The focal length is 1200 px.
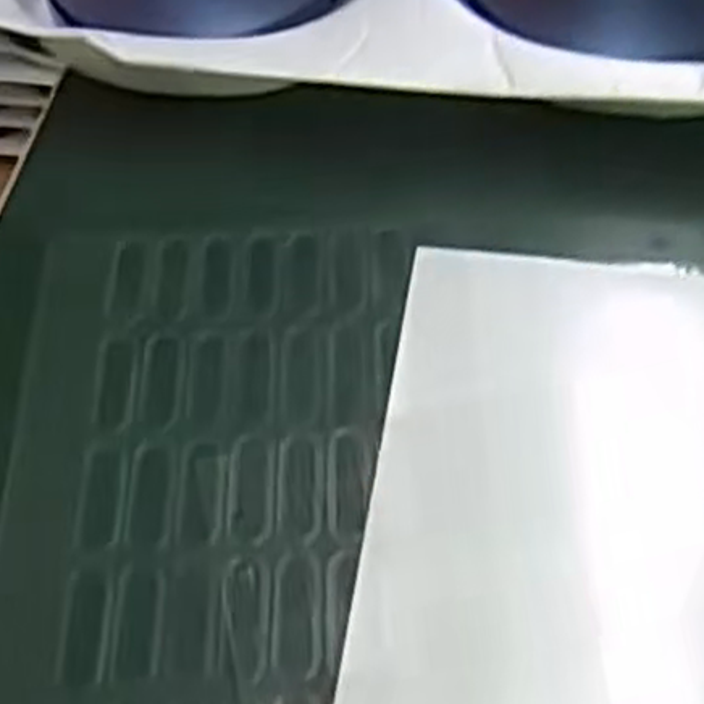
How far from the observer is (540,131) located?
230 millimetres

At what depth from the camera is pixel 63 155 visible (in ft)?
0.829

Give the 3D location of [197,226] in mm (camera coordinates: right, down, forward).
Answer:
(-30, -25, 239)

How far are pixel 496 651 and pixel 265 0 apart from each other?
0.139 metres

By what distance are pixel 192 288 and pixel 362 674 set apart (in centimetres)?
8.3

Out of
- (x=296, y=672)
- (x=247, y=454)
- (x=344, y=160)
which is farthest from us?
(x=344, y=160)

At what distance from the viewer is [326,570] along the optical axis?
0.196 metres

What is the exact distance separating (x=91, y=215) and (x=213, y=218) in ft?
0.084

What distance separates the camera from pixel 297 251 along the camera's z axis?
233 millimetres

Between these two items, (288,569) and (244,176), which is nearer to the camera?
(288,569)

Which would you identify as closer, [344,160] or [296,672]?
[296,672]

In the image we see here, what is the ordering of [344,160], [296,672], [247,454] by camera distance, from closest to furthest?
[296,672] → [247,454] → [344,160]

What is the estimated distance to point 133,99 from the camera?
0.257 meters

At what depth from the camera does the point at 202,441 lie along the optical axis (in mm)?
212

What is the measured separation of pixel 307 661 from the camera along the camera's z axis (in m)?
0.188

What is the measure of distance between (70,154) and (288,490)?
93 mm

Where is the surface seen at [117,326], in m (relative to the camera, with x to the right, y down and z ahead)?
(-0.043, -0.005, 0.225)

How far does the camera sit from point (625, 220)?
22.5cm

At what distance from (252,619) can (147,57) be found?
0.113 meters

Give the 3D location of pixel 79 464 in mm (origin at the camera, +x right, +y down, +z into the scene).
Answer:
(-46, 19, 211)

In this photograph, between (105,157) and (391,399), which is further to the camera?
(105,157)

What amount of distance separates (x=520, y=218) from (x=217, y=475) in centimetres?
7.5

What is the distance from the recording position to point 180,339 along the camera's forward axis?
22.4 centimetres
